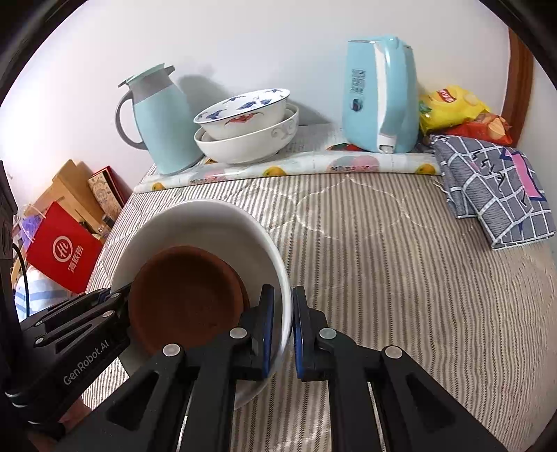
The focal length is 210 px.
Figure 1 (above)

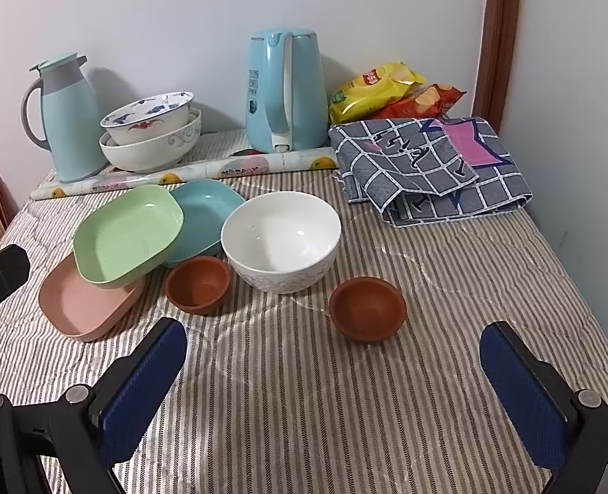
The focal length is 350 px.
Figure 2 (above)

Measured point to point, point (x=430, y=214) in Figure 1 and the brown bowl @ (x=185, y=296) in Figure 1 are 11.8 inches apart.
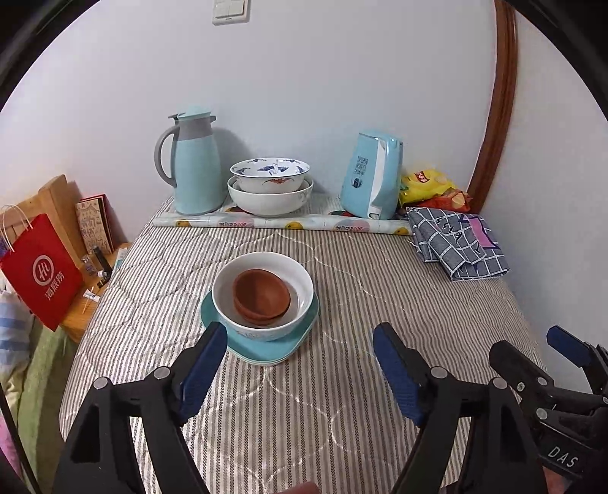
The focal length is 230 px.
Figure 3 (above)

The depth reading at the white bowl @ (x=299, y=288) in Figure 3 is 11.7 inches.
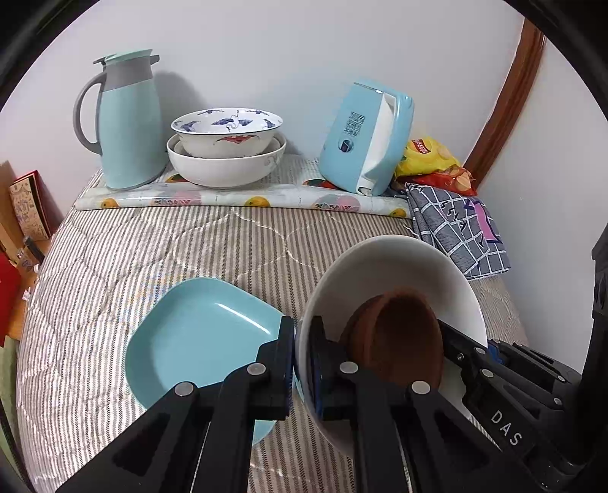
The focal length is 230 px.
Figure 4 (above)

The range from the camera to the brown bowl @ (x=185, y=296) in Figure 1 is 4.7 inches.
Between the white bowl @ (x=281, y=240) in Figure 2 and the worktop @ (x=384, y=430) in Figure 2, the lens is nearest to the worktop.
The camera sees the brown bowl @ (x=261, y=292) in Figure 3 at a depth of 11.6 inches.
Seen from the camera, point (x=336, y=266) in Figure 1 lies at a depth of 9.1 inches.
